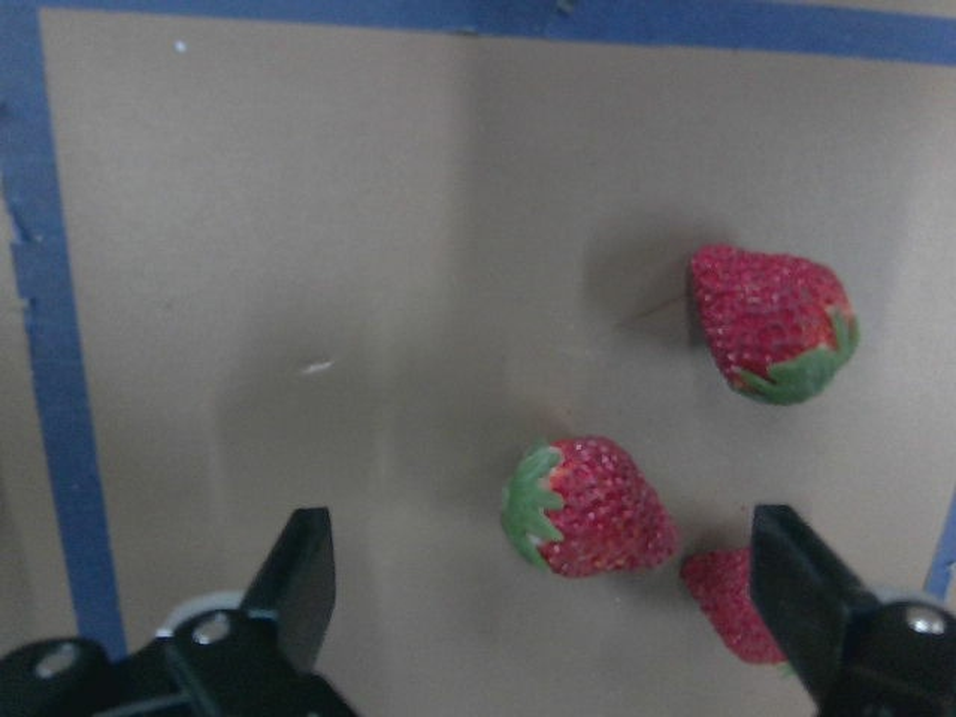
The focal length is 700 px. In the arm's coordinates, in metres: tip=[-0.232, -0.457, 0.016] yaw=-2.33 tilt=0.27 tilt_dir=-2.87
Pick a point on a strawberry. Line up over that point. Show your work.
Strawberry: at (583, 514)
Where the gripper would land: (540, 526)
Offset right in the image ≈ 0.006 m
Offset up in the image ≈ 0.010 m
Image right, in the arm's axes = (cos(yaw), sin(yaw)) = (cos(-2.33), sin(-2.33)) = (-0.688, -0.725)
Image up, in the arm's axes = (-sin(yaw), cos(yaw)) = (0.725, -0.688)
Move = offset right × image right + offset up × image up = 0.006 × (-0.688, -0.725) + 0.010 × (0.725, -0.688) = (0.003, -0.011) m
Goal = tip + move = (-0.232, -0.457) + (0.003, -0.011) = (-0.229, -0.468) m
Length of the move = √(0.003² + (-0.011)²) = 0.011 m
Lined up already (within 0.02 m)? 0.011 < 0.02, so yes
